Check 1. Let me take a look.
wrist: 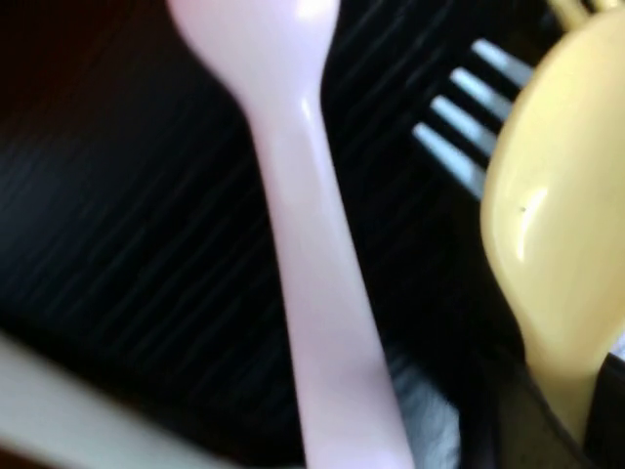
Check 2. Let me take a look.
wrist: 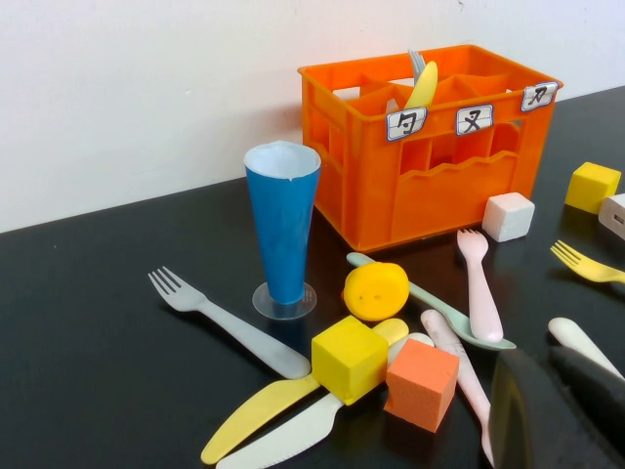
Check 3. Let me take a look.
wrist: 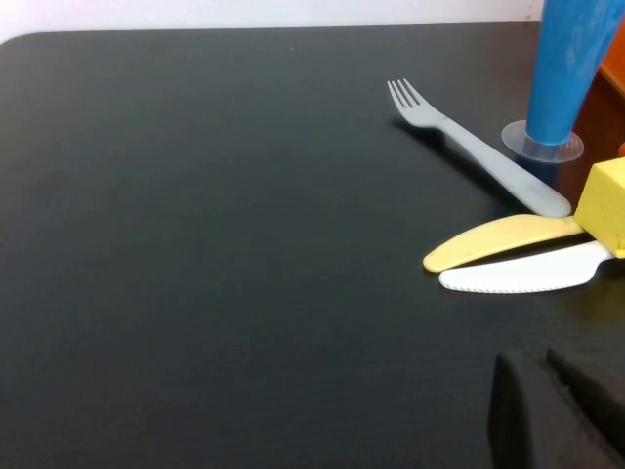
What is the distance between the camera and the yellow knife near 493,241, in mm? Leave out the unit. 308
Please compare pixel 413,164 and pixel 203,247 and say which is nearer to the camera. pixel 203,247
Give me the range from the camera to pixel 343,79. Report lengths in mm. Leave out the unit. 463
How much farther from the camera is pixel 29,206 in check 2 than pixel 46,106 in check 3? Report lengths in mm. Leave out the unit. 132
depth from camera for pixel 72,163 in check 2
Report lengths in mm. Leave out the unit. 556
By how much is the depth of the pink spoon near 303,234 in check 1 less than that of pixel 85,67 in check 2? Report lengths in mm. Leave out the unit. 385
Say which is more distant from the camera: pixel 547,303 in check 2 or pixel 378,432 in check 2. pixel 547,303 in check 2
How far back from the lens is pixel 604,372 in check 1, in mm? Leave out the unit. 99
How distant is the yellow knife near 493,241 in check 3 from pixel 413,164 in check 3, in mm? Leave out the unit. 84
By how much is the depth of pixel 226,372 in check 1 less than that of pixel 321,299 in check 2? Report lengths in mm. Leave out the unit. 343
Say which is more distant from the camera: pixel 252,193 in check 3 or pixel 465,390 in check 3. pixel 252,193 in check 3
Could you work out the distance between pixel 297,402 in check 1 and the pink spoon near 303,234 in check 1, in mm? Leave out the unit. 40
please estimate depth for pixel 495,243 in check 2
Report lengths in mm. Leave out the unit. 550
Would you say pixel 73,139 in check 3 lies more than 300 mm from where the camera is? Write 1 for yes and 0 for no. 1
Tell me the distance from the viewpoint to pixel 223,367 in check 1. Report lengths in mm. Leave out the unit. 140
